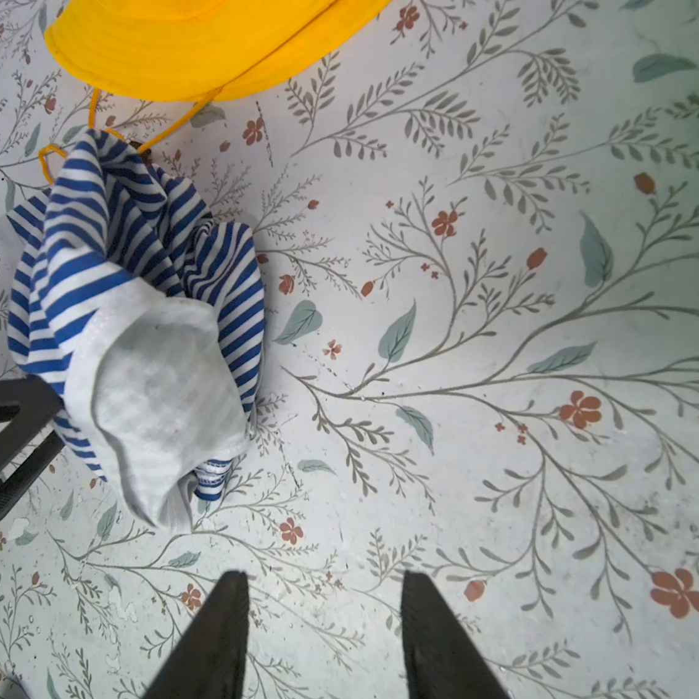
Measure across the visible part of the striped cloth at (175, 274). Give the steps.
True size ~ 13.6 cm
Opposite edges: (22, 256), (261, 284)
Apparent size = sqrt((261 - 22)**2 + (284 - 256)**2) = 241 px
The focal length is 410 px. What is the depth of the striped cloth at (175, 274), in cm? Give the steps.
Depth = focal length * true size / apparent size = 410 * 13.6 / 241 = 23.1 cm
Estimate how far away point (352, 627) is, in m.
0.224
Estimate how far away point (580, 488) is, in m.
0.185
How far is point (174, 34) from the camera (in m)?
0.287
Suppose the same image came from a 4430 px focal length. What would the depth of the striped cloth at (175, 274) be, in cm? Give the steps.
Depth = focal length * true size / apparent size = 4430 * 13.6 / 241 = 250.0 cm
